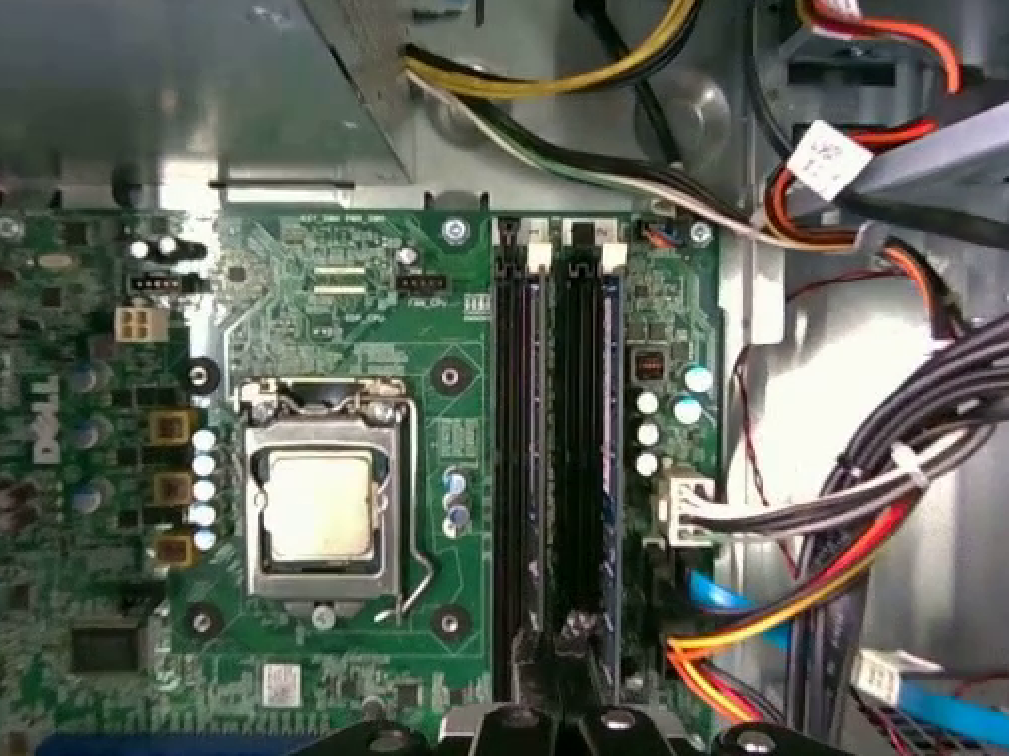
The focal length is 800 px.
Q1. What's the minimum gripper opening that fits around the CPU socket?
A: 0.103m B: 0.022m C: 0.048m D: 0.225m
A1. C

